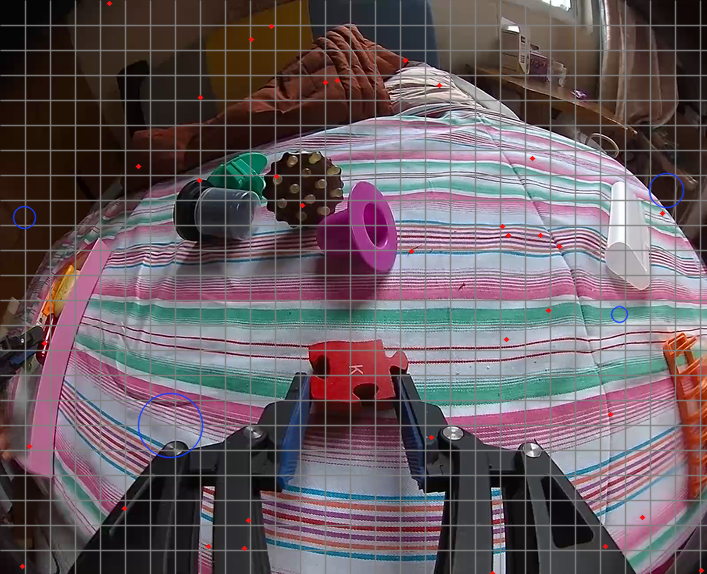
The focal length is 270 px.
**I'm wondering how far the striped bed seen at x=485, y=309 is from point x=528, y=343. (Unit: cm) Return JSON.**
{"result_cm": 3.3}

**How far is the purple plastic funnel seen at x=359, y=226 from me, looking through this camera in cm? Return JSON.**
{"result_cm": 14.6}

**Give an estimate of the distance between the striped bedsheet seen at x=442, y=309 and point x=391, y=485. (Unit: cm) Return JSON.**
{"result_cm": 9.9}

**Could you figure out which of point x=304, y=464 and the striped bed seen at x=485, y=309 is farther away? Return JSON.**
{"result": "striped bed seen at x=485, y=309"}

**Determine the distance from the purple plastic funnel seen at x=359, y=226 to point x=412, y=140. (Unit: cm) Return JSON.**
{"result_cm": 20.4}

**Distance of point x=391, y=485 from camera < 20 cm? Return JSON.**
{"result": true}

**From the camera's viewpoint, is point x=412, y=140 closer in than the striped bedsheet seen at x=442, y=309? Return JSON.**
{"result": false}

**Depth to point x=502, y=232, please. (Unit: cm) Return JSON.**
{"result_cm": 17.9}

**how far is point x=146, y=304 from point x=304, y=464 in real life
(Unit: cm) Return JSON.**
{"result_cm": 19.2}

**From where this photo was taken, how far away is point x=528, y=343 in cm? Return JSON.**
{"result_cm": 12.9}

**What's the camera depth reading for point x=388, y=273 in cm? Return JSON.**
{"result_cm": 17.3}

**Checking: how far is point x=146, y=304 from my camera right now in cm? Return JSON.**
{"result_cm": 19.0}

